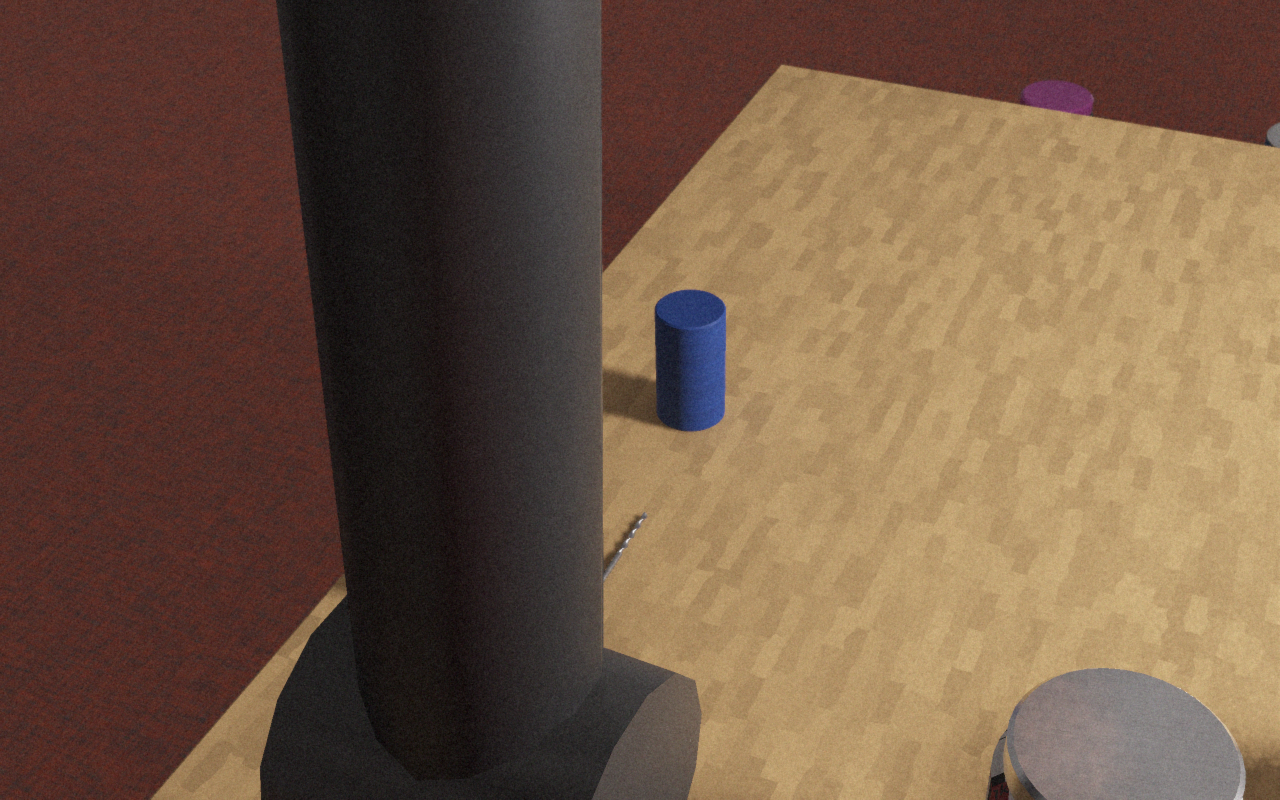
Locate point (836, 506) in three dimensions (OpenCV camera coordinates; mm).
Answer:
(97, 53, 779)

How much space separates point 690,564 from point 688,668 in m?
0.067

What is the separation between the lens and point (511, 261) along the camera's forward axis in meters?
0.384

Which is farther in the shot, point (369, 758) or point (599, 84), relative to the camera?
point (369, 758)

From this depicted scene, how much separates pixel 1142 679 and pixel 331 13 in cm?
36.4

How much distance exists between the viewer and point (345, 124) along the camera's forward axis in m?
0.366

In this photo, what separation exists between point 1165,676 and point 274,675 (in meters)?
0.391

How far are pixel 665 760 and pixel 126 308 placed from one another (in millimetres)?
2292

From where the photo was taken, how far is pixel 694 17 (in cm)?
352.2

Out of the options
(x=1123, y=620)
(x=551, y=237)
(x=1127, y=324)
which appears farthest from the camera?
(x=1127, y=324)

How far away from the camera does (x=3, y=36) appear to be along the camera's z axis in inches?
138.81

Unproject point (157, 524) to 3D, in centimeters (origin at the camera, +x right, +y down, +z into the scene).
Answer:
(-67.1, 17.3, 218.6)

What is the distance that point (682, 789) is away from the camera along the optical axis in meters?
0.547

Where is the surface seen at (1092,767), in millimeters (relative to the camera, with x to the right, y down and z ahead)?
(149, 121, 518)

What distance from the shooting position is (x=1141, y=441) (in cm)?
81.4

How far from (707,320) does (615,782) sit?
353 mm

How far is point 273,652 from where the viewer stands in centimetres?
198.5

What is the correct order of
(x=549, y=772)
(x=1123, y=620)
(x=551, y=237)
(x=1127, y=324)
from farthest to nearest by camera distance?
(x=1127, y=324), (x=1123, y=620), (x=549, y=772), (x=551, y=237)

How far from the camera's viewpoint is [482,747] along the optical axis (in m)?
0.470

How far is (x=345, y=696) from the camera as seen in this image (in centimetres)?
49.8

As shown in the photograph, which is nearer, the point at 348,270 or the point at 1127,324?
the point at 348,270

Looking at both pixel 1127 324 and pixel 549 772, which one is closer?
pixel 549 772

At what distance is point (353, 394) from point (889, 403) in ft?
1.572
